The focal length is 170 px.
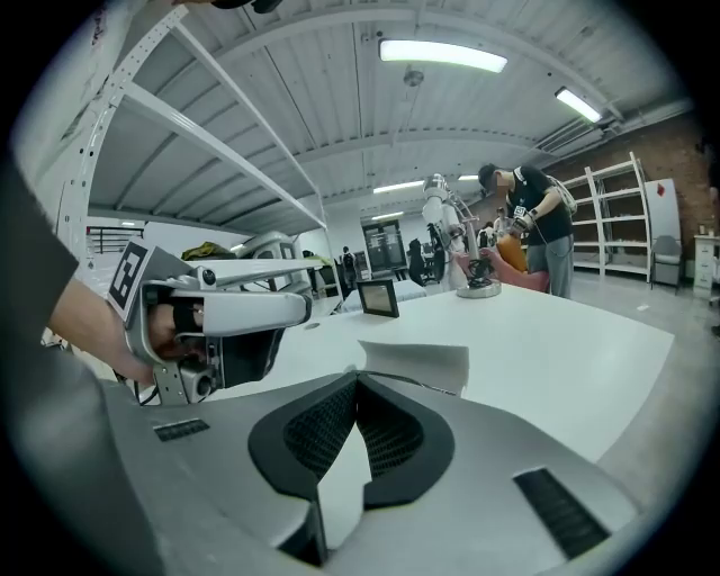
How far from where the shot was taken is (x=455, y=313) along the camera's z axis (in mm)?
404

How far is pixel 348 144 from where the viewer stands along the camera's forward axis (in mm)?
2128

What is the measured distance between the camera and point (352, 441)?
0.146m

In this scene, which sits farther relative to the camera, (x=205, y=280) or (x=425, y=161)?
(x=425, y=161)

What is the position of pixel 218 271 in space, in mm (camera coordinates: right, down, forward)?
(-148, -17, 145)

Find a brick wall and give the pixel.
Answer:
[680, 147]

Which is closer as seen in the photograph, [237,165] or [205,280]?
[205,280]

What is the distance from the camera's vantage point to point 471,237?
0.457 metres

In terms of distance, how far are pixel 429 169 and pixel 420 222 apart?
1.380m

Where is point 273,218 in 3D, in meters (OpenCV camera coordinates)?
(-0.673, -0.531, 1.168)

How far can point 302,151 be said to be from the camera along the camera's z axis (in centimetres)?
213.9

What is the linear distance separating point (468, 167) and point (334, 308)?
4.796 meters

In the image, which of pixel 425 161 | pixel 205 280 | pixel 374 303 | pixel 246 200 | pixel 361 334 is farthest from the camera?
pixel 425 161

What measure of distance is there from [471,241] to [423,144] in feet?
10.654

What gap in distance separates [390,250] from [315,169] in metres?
2.664

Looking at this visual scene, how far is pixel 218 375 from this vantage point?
100 mm

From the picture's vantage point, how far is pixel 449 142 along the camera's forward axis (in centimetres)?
217.9

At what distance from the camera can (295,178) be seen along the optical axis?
1.351 m
